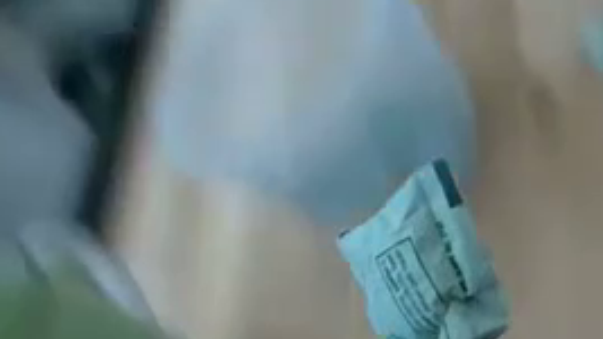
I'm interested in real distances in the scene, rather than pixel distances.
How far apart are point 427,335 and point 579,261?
14.2cm

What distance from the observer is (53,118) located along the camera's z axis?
272.3 centimetres

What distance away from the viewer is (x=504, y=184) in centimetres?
26.4

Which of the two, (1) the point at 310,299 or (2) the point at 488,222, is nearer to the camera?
(2) the point at 488,222

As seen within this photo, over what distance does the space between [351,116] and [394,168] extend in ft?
0.112

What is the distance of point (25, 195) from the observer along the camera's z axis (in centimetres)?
254.2

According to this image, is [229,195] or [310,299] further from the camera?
[229,195]

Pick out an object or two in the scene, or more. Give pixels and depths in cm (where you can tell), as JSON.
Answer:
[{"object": "clear cup", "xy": [296, 62]}, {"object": "pinched sachet", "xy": [427, 276], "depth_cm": 10.5}]

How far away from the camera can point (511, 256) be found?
0.805 feet

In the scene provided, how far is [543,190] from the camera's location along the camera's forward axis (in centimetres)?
25.1

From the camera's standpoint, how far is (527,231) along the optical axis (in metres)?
0.246

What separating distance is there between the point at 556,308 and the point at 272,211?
0.533 feet

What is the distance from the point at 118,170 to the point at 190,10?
129mm

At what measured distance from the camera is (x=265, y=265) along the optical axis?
0.334 meters

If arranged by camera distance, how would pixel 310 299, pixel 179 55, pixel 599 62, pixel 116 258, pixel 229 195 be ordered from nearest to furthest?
pixel 599 62, pixel 310 299, pixel 229 195, pixel 116 258, pixel 179 55

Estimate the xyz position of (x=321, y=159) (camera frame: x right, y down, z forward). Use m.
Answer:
(0.007, -0.003, 0.230)

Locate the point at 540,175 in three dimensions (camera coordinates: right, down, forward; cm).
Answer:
(8.6, 0.2, 25.5)

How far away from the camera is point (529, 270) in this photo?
0.779ft
